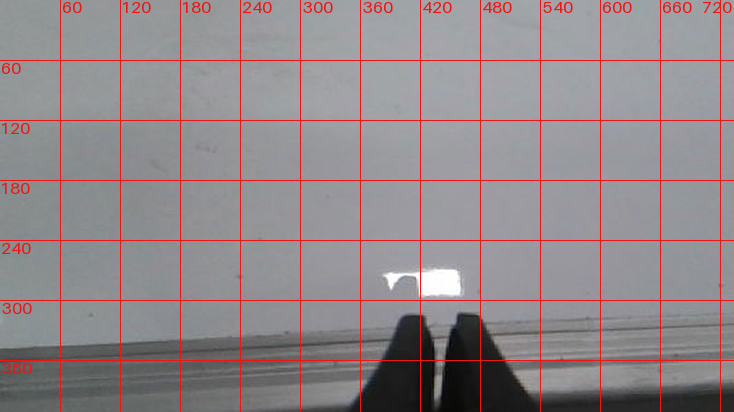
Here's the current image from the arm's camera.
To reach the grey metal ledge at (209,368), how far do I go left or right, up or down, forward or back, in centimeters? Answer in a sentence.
For the tool tip to get to the grey metal ledge at (209,368), move it 5 centimetres to the left, 3 centimetres down and 4 centimetres forward.
